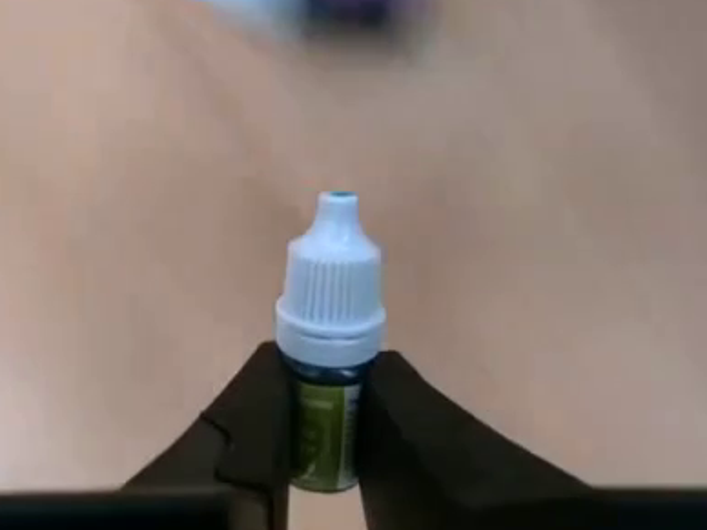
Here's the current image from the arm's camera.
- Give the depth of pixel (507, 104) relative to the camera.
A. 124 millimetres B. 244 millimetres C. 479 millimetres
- A.
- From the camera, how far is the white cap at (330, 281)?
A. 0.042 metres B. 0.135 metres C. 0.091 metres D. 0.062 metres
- C.
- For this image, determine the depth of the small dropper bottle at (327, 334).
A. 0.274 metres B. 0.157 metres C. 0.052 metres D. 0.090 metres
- D.
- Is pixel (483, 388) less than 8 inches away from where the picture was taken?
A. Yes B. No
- A.
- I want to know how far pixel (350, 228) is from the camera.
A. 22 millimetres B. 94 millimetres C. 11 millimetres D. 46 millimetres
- B.
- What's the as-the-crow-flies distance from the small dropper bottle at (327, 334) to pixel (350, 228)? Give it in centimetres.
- 1.7 centimetres.
